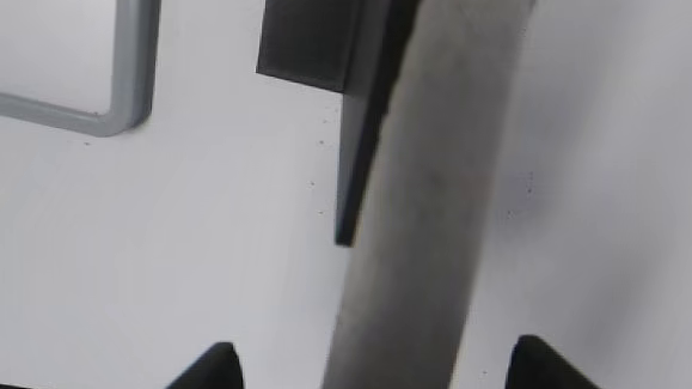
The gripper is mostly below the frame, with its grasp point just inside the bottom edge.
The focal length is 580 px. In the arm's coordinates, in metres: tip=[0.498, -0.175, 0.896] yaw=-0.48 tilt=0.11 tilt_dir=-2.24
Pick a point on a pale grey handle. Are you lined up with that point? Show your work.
Pale grey handle: pixel (136, 22)
Going straight down, the gripper lands at: (379, 386)
Gap right in the picture: about -0.079 m
Gap up in the picture: about 0.054 m
Picture right, in the arm's axes = (cos(yaw), sin(yaw)) = (cos(-0.48), sin(-0.48)) = (0.887, -0.462)
Picture up, in the arm's axes = (-sin(yaw), cos(yaw)) = (0.462, 0.887)
Move = gap right * picture right + gap up * picture up = -0.079 * (0.887, -0.462) + 0.054 * (0.462, 0.887) = (-0.045, 0.084) m
Target = tip + move = (0.498, -0.175) + (-0.045, 0.084) = (0.453, -0.091) m
Distance to move = sqrt((-0.045)^2 + 0.084^2) = 0.095 m
Lined up (within 0.02 m)? 0.095 >= 0.02, so no
